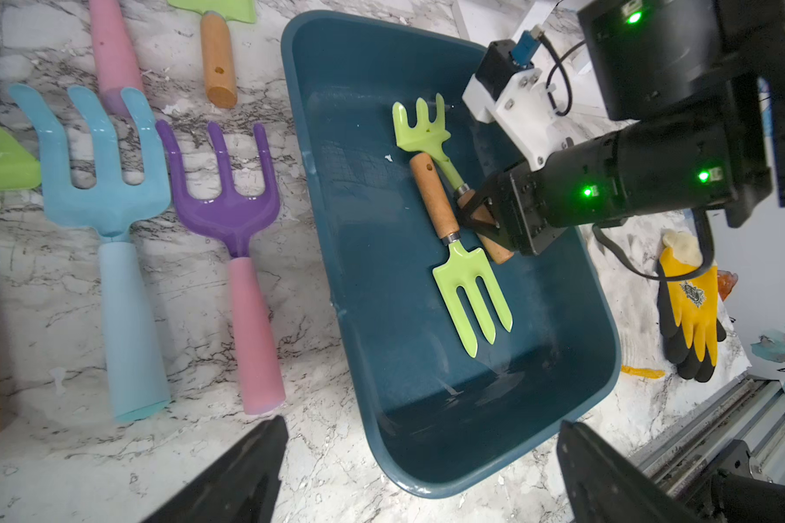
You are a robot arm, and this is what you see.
The hand fork @ (462, 267) is located 21.7 cm from the end effector's fingertips.
The lateral correction needed for the storage box @ (369, 280) is to the left.
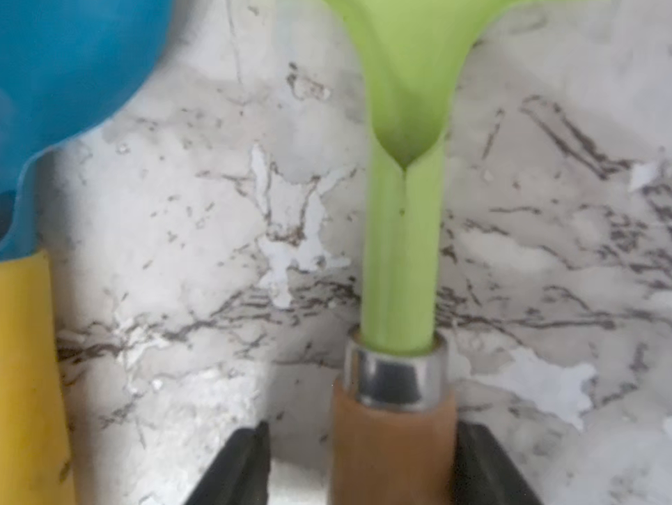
The blue fork @ (0, 67) is located 9.8 cm from the end effector's fingertips.
